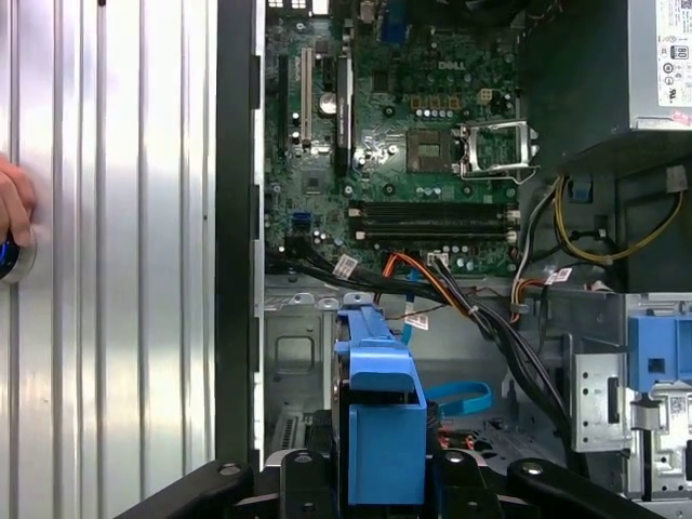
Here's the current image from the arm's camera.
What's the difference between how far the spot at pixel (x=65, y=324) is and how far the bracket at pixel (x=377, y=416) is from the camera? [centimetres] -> The spot at pixel (x=65, y=324) sits 29.0 centimeters further back.
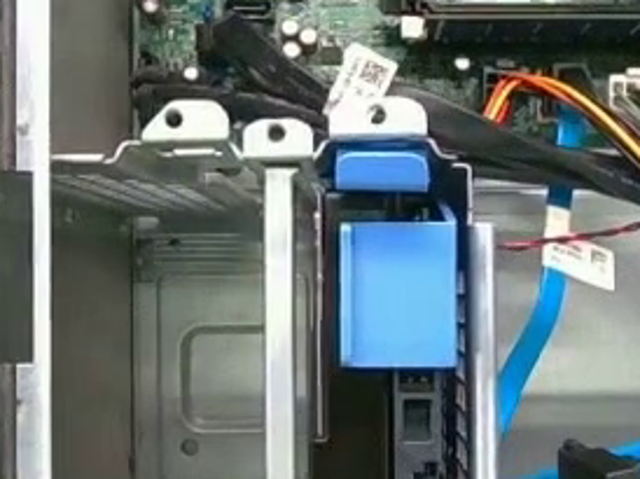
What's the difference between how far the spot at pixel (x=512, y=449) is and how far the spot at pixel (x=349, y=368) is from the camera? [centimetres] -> The spot at pixel (x=512, y=449) sits 15.1 centimeters further back.
